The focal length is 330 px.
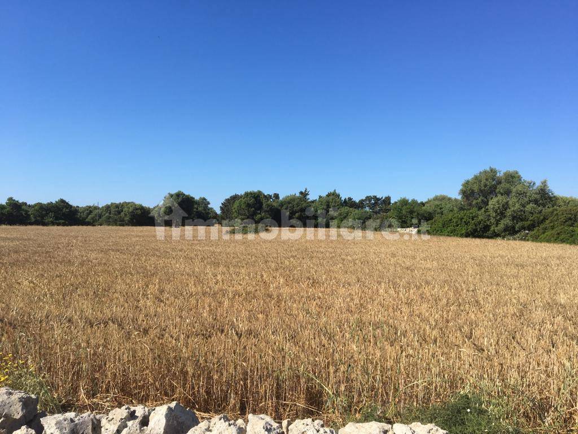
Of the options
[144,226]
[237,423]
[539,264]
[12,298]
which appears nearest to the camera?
[237,423]

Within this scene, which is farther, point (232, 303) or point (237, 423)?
point (232, 303)

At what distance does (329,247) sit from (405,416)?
21402 mm

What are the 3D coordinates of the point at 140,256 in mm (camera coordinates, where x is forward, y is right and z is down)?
(16500, -7504, 2008)

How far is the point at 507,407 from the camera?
3066mm

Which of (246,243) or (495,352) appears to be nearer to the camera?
(495,352)

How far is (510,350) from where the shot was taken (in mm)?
4363

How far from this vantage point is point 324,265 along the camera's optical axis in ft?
45.6

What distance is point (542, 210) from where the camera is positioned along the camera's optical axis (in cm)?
4081

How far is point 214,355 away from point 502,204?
47547mm

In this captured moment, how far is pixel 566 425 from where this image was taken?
10.0 feet

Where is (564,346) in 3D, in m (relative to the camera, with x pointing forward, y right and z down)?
(4.44, 3.74, 1.76)

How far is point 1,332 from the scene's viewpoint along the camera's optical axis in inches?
196

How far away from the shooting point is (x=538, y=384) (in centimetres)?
354

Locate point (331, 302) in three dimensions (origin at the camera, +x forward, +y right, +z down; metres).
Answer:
(7.16, 0.93, 1.86)

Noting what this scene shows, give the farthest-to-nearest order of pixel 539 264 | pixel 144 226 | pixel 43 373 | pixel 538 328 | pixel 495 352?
pixel 144 226 → pixel 539 264 → pixel 538 328 → pixel 495 352 → pixel 43 373

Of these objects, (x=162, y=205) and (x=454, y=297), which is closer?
(x=454, y=297)

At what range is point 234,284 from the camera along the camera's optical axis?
927cm

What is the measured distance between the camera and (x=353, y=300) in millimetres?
7293

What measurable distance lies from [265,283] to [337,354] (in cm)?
560

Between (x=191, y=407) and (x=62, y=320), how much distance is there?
320 centimetres

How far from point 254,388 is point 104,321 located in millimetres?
3241

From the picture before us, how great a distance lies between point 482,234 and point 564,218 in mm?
7876
